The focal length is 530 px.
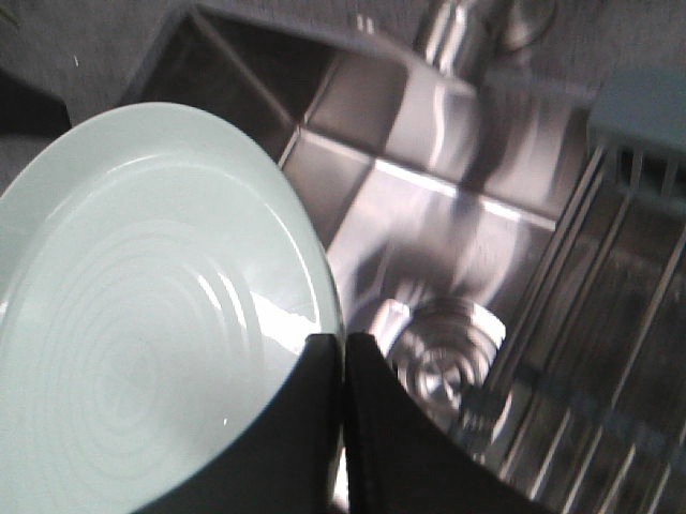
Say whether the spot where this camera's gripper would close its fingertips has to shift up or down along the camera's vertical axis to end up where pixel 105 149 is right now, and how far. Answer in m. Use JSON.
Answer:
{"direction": "up", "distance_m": 0.061}

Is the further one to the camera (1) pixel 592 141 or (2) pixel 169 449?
(1) pixel 592 141

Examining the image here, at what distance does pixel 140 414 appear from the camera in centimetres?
16.8

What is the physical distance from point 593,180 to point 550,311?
0.259 ft

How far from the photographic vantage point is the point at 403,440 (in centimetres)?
7.6

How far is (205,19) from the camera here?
493 millimetres

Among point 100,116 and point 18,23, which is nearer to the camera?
point 100,116

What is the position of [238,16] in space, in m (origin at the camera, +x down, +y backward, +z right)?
(-0.189, -0.463, -0.091)

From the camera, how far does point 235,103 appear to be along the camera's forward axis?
0.56m

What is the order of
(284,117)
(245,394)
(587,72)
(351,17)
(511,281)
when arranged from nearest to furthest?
(245,394), (587,72), (351,17), (511,281), (284,117)

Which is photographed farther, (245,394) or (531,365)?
(531,365)

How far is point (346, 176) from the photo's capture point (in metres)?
0.58

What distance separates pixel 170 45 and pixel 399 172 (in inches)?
9.73

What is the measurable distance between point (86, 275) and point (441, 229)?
0.37m

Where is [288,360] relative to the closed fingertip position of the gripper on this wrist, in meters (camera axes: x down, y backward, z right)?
(0.005, -0.028, -0.015)

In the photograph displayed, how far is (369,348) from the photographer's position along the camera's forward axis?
0.353ft

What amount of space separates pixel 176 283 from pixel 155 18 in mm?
406

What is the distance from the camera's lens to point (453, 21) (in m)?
0.26

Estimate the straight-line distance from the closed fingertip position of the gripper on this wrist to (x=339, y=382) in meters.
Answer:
0.02

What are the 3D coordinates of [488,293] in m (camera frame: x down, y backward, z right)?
(0.052, -0.477, 0.129)

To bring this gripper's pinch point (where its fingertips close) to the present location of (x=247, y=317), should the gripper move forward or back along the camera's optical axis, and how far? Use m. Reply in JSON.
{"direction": "forward", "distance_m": 0.038}

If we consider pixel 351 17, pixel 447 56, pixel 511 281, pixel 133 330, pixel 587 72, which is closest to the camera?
pixel 133 330

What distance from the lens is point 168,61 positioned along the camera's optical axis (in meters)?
0.49

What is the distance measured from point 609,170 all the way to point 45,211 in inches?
11.59

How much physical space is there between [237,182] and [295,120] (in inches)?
17.19

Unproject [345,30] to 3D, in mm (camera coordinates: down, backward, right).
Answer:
(-149, -389, 1)

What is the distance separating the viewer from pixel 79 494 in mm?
172
